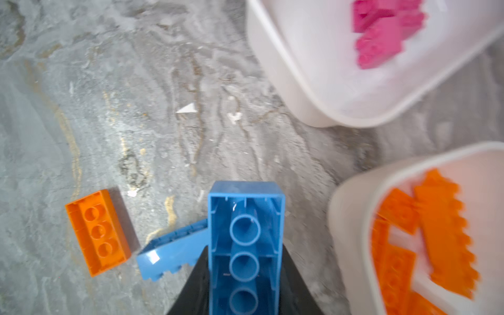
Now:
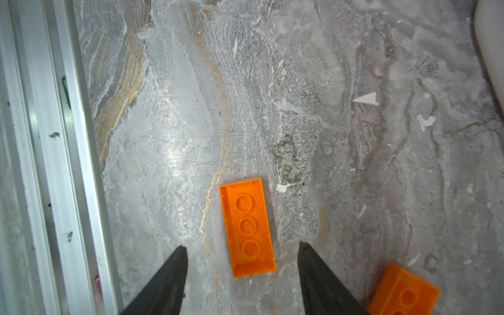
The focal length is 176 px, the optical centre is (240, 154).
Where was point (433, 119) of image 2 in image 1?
[239, 114]
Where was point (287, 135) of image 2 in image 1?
[128, 150]
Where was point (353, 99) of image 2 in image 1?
[176, 111]
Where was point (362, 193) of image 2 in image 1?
[197, 181]
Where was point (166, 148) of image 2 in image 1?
[22, 183]
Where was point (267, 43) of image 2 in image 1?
[98, 81]
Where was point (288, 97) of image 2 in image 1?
[124, 120]
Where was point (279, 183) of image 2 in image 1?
[129, 189]
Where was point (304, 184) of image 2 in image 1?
[150, 186]
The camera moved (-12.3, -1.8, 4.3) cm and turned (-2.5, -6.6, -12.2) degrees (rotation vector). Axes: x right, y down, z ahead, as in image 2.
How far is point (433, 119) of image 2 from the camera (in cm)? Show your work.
Match in image 1: (239, 114)
Lens distortion: small
With the camera's turn undone = (239, 114) rotated by (2.5, 6.6, 12.2) degrees = (269, 108)
Parallax in x = 269 - 433 = -164 px
Pixels from centre = 269 - 240 = 29 px
Depth = (focal length × move right - pixels from centre × move ahead) / parallax = (176 × (-12.3) - 29 × 4.3) / (-164) = (-2164.8 - 124.7) / (-164) = -2289.5 / (-164) = 14.0 cm
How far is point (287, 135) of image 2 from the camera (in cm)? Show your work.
Match in image 1: (128, 150)
Lens distortion: small
With the camera's turn undone = (128, 150) rotated by (2.5, 6.6, 12.2) degrees = (158, 123)
Parallax in x = 158 - 287 = -129 px
Pixels from centre = 158 - 240 = -82 px
Depth = (focal length × move right - pixels from centre × move ahead) / parallax = (176 × (-12.3) - (-82) × 4.3) / (-129) = (-2164.8 - (-352.6)) / (-129) = -1812.2 / (-129) = 14.0 cm
